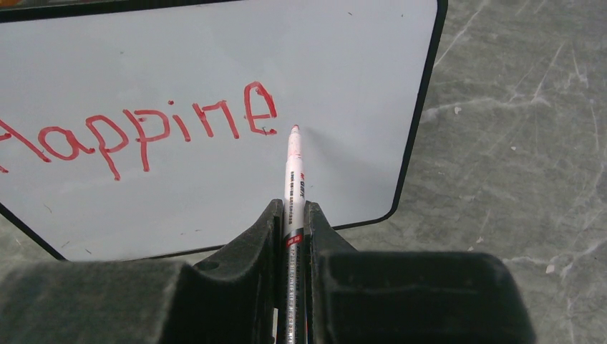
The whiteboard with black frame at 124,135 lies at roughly 0.186m from the camera.
